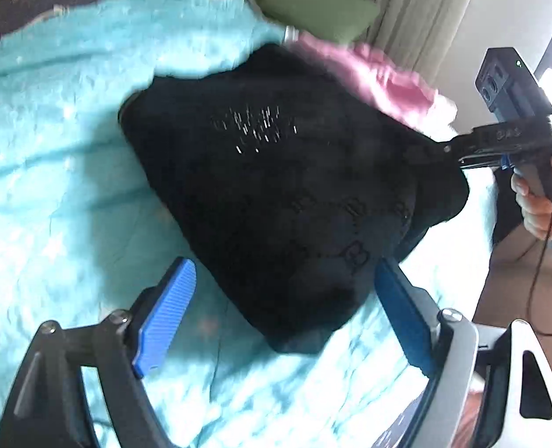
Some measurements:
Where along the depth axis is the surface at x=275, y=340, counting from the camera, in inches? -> Close to 5.5 inches.
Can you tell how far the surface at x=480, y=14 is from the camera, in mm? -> It's 556 millimetres away.
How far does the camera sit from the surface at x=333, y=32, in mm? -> I'd say 826 millimetres.
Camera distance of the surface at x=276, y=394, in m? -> I'd say 0.148 metres.
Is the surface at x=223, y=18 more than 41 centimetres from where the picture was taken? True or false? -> true
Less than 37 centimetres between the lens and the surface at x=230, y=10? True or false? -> false
